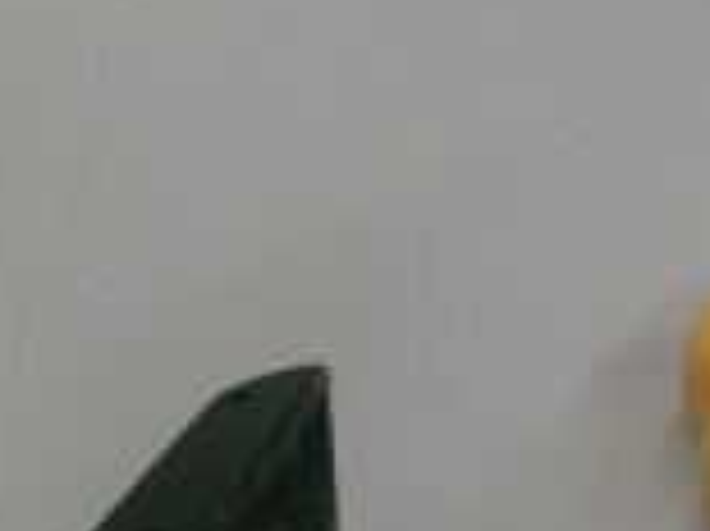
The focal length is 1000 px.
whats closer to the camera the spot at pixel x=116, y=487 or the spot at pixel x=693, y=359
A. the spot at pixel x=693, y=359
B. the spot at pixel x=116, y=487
A.
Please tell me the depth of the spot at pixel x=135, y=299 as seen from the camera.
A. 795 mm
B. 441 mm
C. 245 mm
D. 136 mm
C.
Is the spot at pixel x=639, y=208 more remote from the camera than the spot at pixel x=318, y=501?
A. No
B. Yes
B.
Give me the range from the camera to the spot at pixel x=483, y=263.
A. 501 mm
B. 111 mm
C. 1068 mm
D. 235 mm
D.
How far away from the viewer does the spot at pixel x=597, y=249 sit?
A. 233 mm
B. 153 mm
A.
